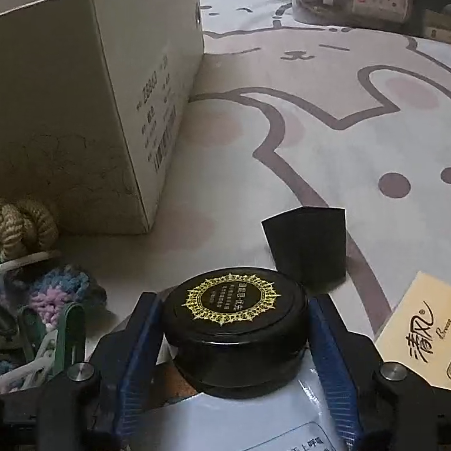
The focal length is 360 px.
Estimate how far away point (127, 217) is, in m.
0.16
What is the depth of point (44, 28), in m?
0.10
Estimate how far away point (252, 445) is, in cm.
8.8
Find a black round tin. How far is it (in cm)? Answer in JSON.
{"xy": [234, 324], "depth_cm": 10.3}
